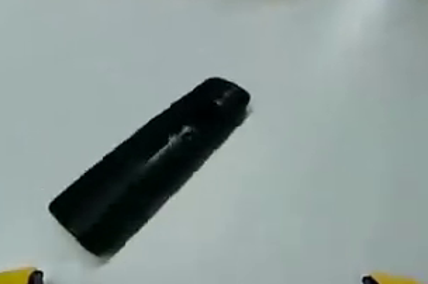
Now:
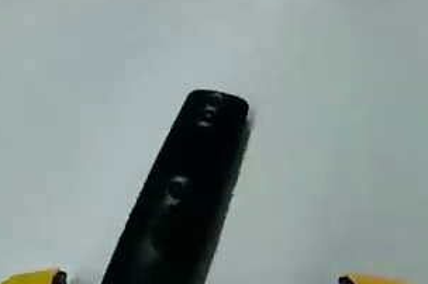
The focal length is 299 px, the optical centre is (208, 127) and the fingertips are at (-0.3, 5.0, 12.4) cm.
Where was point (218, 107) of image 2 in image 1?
[229, 94]
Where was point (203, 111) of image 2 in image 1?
[222, 94]
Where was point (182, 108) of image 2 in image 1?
[198, 87]
